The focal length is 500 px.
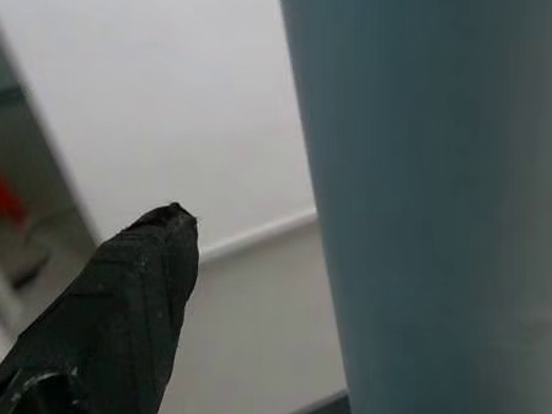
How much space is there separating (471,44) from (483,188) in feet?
0.05

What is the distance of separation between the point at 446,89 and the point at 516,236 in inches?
0.73

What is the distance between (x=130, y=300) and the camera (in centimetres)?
7.7

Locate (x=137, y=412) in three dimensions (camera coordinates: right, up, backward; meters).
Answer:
(-0.020, -0.029, -0.075)

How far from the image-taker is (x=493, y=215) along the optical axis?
51mm

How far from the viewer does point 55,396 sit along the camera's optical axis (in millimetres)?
64

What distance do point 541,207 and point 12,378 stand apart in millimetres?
65

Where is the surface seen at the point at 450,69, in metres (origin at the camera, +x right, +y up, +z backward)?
(0.017, 0.013, -0.045)

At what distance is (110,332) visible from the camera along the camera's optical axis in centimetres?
7.1

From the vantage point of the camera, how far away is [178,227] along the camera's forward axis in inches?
3.90

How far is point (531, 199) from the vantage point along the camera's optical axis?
0.165ft

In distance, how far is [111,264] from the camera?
8.3 centimetres

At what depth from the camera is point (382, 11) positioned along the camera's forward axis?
0.148 ft

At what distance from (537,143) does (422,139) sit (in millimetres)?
11

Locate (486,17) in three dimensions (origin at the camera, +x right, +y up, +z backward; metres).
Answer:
(0.019, 0.017, -0.042)

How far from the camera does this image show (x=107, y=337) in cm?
7.1
